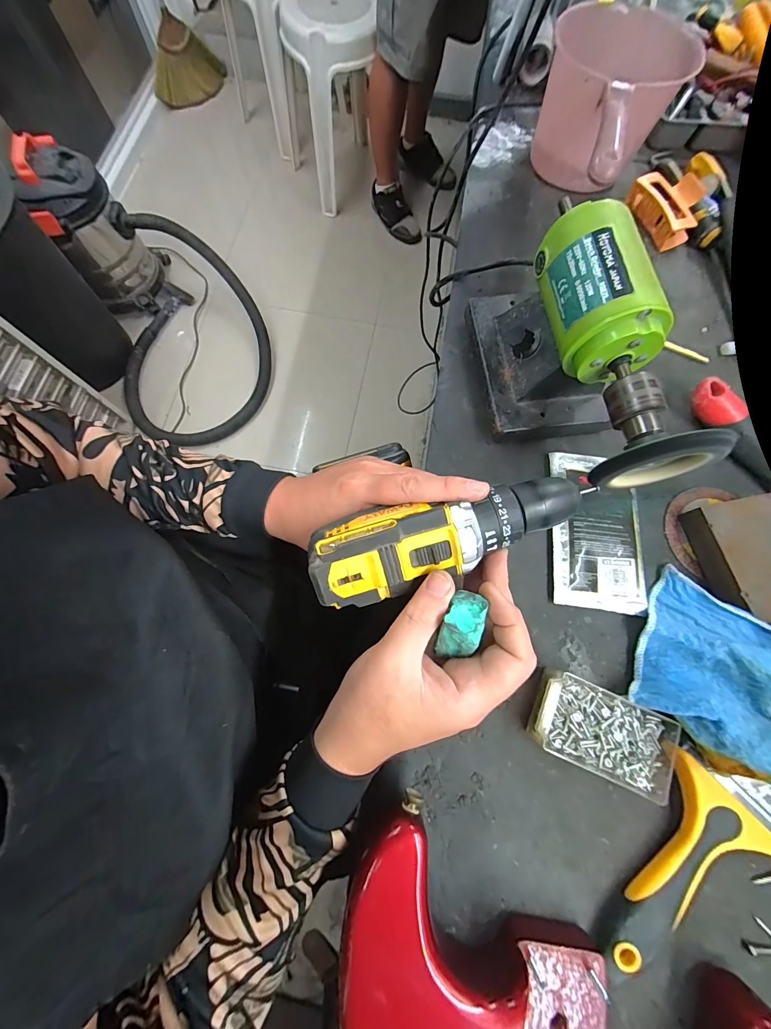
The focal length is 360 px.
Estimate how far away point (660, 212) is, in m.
0.40
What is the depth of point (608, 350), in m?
0.25
